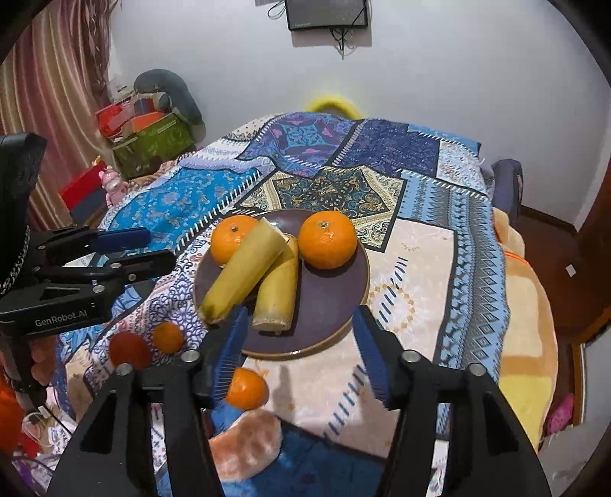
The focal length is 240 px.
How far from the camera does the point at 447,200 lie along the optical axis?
0.344 meters

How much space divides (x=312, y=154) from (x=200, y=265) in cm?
33.3

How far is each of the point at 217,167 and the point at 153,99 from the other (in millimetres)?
1270

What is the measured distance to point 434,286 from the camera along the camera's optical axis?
232 mm

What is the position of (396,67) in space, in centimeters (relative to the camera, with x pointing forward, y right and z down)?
(82.8, 49.0, -92.1)

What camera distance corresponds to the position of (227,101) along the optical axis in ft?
3.995

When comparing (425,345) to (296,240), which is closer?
(425,345)

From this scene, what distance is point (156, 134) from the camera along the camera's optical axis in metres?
1.139

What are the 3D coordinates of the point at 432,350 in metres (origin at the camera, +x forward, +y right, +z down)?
(0.188, 0.130, 0.094)

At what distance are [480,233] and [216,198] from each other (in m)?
0.428

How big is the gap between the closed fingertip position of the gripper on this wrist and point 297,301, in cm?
11.2

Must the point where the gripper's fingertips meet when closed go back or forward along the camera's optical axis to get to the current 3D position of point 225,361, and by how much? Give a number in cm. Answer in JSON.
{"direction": "back", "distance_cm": 5.3}

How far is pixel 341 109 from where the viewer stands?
108.6cm

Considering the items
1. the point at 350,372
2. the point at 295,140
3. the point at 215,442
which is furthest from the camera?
the point at 295,140

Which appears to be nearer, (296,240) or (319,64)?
(296,240)

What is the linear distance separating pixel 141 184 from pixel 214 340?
1024 millimetres

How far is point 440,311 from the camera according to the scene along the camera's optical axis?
21.2cm

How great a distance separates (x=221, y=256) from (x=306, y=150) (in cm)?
33.7

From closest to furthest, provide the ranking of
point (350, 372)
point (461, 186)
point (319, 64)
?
point (350, 372) → point (461, 186) → point (319, 64)

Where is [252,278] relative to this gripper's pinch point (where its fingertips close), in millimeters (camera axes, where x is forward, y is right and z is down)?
(81, -43, -14)

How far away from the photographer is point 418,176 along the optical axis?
1.243 feet

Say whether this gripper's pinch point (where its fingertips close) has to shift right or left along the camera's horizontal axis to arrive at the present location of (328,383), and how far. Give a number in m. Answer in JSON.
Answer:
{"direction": "right", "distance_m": 0.026}

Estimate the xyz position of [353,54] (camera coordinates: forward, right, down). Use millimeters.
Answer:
(847, 276, -994)

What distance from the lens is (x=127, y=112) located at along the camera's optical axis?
102.4cm

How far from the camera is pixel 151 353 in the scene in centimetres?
20.5

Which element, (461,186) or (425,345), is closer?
(425,345)

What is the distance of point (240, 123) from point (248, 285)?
1441 millimetres
